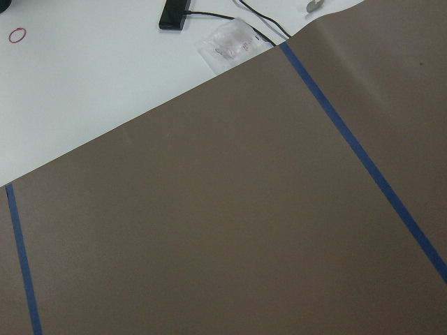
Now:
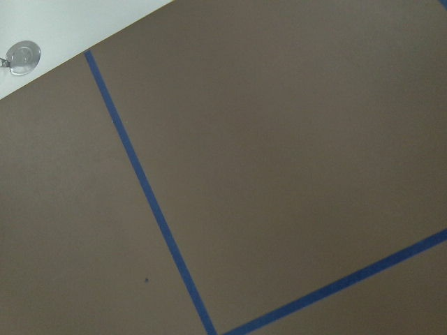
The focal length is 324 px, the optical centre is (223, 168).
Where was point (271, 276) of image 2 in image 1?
out of view
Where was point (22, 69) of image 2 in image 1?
out of view
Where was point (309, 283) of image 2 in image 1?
out of view
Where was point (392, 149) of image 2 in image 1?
out of view
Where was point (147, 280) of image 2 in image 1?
out of view
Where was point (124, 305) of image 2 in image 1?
out of view
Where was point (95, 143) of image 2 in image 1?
out of view
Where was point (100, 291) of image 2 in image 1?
out of view
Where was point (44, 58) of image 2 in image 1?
out of view
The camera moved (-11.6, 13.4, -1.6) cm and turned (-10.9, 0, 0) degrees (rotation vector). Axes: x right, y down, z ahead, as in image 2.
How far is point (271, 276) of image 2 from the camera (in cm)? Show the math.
In image 1: out of view, so can't triangulate
Depth by eye ≈ 34.9 cm
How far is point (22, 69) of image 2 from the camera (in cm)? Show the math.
In image 1: out of view, so can't triangulate
Depth by eye ≈ 45.1 cm
